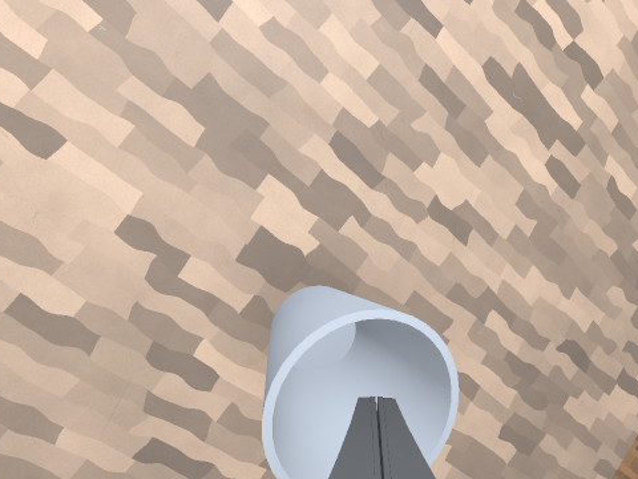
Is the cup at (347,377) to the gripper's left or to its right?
left
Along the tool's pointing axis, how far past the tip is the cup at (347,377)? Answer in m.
0.045
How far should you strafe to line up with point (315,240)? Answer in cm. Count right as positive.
-2.8
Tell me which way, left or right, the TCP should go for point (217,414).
left
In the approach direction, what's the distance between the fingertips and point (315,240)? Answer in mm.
71
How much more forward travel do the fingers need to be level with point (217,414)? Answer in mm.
38
